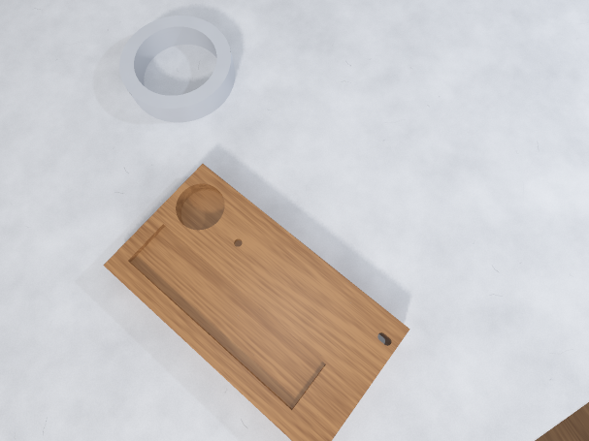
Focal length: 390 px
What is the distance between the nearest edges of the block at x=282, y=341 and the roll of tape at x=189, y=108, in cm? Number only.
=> 6
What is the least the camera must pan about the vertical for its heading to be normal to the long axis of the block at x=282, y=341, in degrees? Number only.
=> 40
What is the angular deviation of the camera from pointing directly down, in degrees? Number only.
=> 16
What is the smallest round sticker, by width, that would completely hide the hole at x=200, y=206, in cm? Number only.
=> 4
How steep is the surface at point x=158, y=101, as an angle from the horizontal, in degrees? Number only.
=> 1
